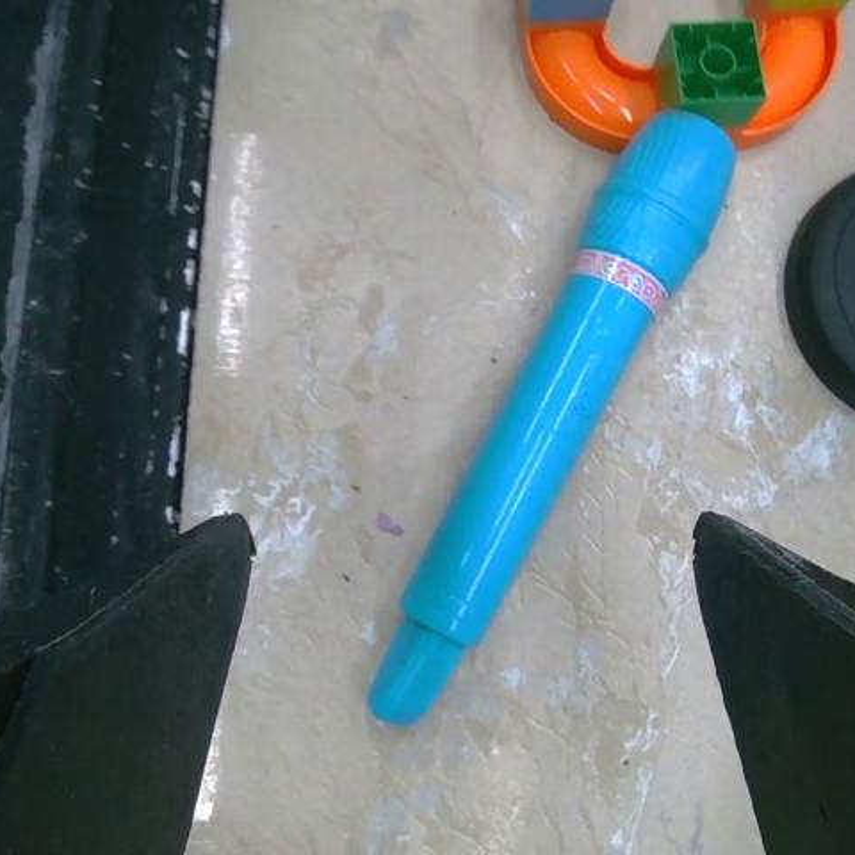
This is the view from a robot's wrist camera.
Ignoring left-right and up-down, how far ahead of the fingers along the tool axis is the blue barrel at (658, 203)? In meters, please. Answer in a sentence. The blue barrel at (658, 203) lies ahead of the gripper tips, along the gripper axis, by 0.154 meters.
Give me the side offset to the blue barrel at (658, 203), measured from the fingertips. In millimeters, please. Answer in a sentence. The left-right offset of the blue barrel at (658, 203) with respect to the end effector is 64 millimeters right.
